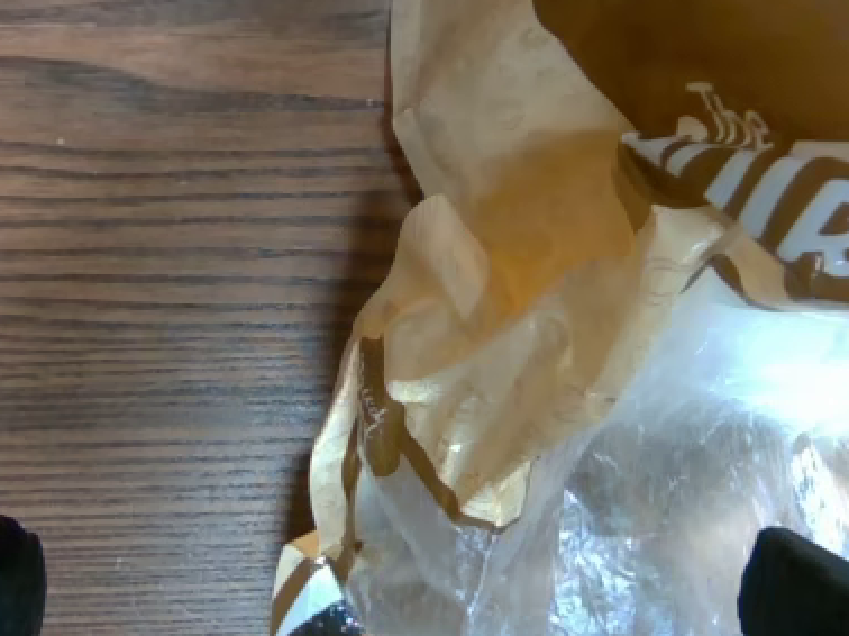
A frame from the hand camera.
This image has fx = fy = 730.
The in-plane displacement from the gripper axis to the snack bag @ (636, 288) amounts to 3 centimeters to the right and 4 centimeters up.
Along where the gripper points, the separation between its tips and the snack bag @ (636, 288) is 1 centimeter.
